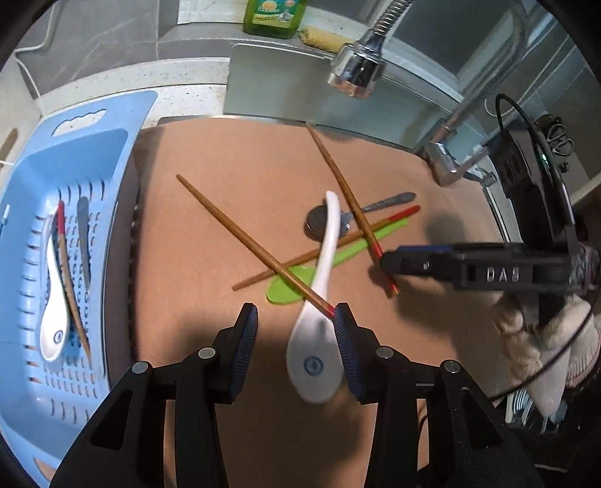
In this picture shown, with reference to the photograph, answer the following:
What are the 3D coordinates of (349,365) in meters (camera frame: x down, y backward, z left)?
(0.045, -0.081, -0.020)

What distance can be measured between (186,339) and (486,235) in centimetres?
43.8

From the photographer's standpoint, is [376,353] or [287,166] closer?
[376,353]

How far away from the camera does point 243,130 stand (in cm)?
23.1

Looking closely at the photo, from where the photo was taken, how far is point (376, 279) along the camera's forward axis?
19.9 cm

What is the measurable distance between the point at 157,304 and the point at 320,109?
30.8 centimetres

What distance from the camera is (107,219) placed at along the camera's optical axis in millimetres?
105

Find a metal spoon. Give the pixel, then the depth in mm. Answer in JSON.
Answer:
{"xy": [396, 200], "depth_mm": 242}

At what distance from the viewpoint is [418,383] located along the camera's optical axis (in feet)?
0.20

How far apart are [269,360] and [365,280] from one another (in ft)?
0.34

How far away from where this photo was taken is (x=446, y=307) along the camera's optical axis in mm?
212

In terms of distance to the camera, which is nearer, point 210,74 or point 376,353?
point 376,353

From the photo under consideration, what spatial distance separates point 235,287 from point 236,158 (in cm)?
12.7

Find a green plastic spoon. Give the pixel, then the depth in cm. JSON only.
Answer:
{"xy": [353, 247], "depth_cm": 20.2}

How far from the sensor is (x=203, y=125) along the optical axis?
0.731 feet

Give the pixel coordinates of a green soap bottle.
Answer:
(274,18)

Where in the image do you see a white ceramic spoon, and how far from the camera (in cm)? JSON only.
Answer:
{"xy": [319, 338], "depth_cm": 15.9}

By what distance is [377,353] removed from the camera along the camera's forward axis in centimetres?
7.4

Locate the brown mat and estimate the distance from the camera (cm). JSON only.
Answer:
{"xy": [233, 158], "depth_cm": 21.1}

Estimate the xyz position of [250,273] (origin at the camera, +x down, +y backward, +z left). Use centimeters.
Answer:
(1.9, -17.3, 3.5)

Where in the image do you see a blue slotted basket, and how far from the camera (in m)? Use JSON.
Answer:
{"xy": [112, 149], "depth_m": 0.145}

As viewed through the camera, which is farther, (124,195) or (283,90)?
(283,90)

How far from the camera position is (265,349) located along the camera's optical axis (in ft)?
0.50
